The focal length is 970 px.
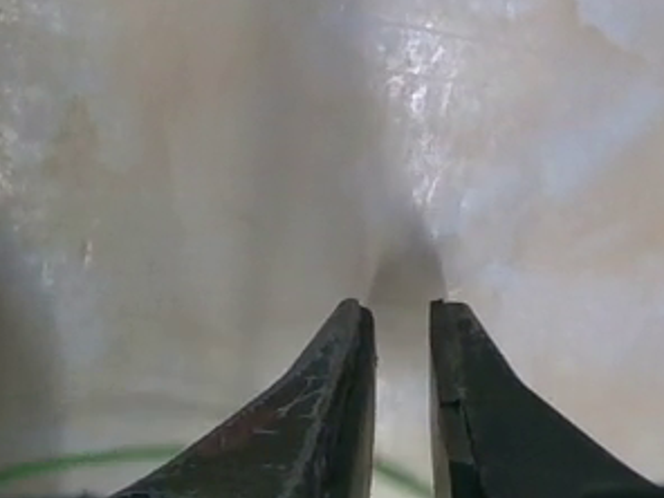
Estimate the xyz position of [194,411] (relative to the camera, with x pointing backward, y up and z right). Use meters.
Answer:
(-0.161, -0.026, -0.022)

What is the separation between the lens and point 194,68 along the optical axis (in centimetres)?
14.2

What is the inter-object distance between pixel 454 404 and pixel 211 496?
0.104 feet

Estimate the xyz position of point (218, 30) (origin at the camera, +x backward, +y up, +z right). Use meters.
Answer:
(-0.140, 0.031, -0.016)

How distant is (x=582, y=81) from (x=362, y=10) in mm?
36

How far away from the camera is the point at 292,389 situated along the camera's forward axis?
0.106 meters

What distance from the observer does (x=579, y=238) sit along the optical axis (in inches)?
6.15

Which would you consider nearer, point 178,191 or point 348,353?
point 348,353

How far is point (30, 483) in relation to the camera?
0.163 metres

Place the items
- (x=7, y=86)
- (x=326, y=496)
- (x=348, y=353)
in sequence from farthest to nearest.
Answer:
(x=7, y=86), (x=348, y=353), (x=326, y=496)

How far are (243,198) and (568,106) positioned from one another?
52mm

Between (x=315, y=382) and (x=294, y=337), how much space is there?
51mm

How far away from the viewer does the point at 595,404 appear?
0.168m

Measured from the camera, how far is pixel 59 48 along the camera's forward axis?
0.139m

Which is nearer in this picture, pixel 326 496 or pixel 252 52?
pixel 326 496

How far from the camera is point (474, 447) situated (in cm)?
8.8

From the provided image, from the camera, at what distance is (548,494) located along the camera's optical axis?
2.98 inches

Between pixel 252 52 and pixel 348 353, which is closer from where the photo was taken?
pixel 348 353

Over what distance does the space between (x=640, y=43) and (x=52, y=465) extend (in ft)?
0.376

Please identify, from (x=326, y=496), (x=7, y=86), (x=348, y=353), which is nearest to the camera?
(x=326, y=496)

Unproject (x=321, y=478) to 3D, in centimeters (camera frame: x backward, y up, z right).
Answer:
(-8.5, -2.0, -0.1)

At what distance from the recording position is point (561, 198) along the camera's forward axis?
15.3 cm
